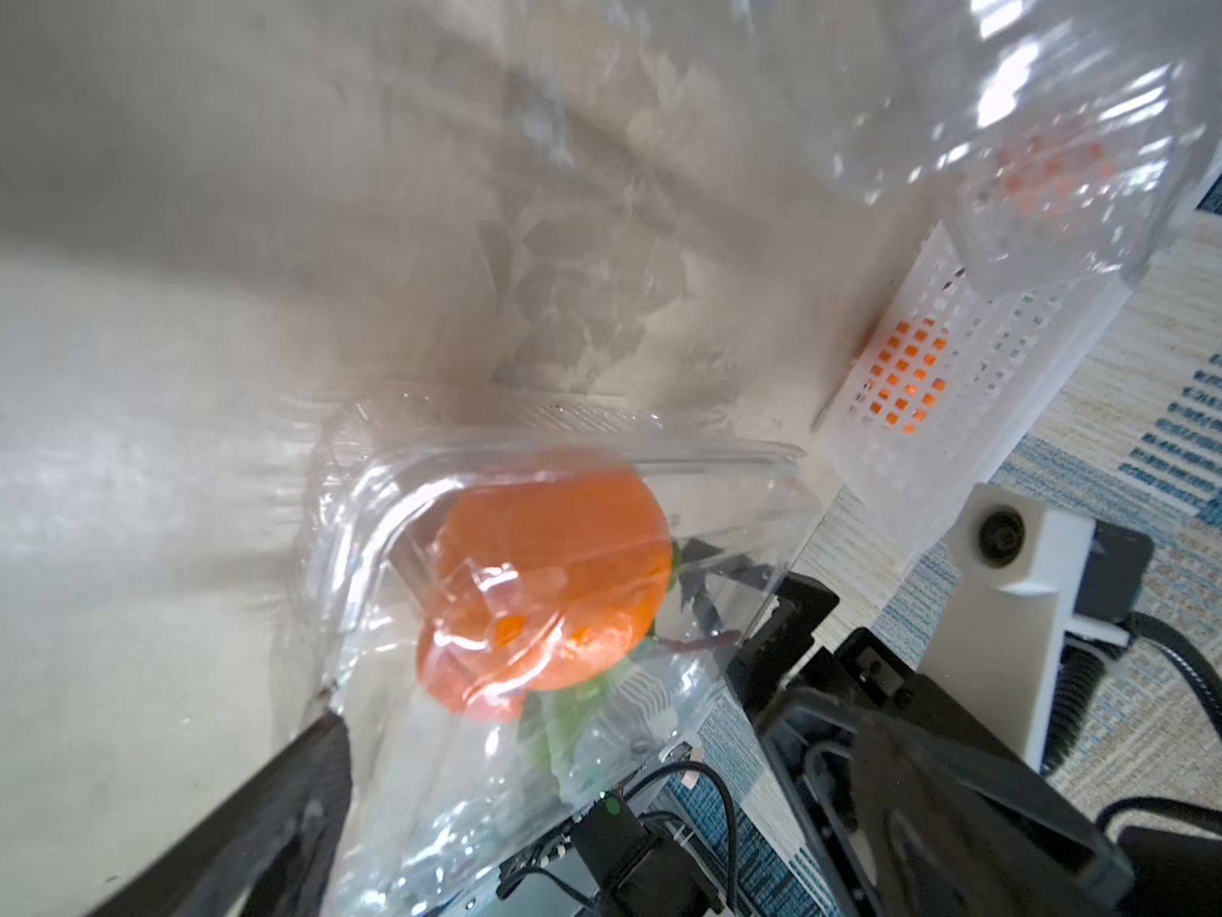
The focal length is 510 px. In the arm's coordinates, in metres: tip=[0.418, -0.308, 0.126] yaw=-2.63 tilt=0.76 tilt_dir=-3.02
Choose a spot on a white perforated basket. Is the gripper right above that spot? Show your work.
White perforated basket: at (963, 364)
Going straight down, the gripper lands at: (381, 448)
Gap right in the image ≈ 0.319 m
Gap up in the image ≈ -0.078 m, after correcting for the viewing angle (in raw pixels, the point is above the landing spot)
Image right, in the arm's axes = (cos(yaw), sin(yaw)) = (cos(-2.63), sin(-2.63)) = (-0.872, -0.490)
Image up, in the arm's axes = (-sin(yaw), cos(yaw)) = (0.490, -0.872)
Move = gap right * image right + gap up * image up = 0.319 * (-0.872, -0.490) + (-0.078) * (0.490, -0.872) = (-0.316, -0.088) m
Target = tip + move = (0.418, -0.308) + (-0.316, -0.088) = (0.102, -0.396) m
Distance to move = sqrt((-0.316)^2 + (-0.088)^2) = 0.328 m
Lined up (within 0.02 m)? 0.328 >= 0.02, so no
